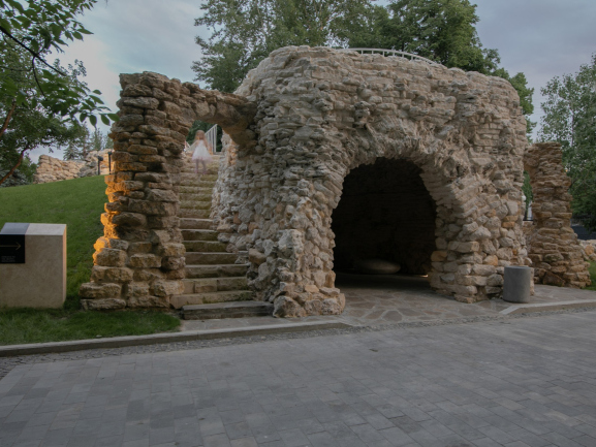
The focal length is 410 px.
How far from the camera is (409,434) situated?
309 cm

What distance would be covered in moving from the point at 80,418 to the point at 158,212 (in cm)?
384

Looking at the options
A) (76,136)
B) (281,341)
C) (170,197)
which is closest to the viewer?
(281,341)

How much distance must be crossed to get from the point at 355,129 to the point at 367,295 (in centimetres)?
356

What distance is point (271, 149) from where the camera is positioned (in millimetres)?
7651

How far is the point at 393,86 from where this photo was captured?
778cm

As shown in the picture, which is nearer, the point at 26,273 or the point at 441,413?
the point at 441,413

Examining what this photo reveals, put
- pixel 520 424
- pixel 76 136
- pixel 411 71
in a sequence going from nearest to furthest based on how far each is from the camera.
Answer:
pixel 520 424 → pixel 411 71 → pixel 76 136

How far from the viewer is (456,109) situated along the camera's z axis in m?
8.44

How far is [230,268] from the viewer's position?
7.85m

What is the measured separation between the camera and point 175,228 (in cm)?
698

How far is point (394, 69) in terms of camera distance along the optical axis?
7.92 m

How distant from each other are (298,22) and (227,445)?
2195 cm

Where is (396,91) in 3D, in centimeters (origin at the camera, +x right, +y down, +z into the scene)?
(191, -257, 783)

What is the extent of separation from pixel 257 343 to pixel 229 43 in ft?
70.5

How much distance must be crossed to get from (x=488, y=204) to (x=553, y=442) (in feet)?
21.3

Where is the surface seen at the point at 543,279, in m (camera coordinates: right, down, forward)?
(7.10, 1.61, 11.53)

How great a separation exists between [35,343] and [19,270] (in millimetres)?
1467

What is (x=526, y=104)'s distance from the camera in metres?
23.3

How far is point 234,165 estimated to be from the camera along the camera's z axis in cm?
894

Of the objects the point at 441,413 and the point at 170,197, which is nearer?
the point at 441,413

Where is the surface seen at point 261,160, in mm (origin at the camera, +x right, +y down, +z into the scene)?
(-704, -1233, 7949)

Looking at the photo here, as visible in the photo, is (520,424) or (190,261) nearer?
(520,424)
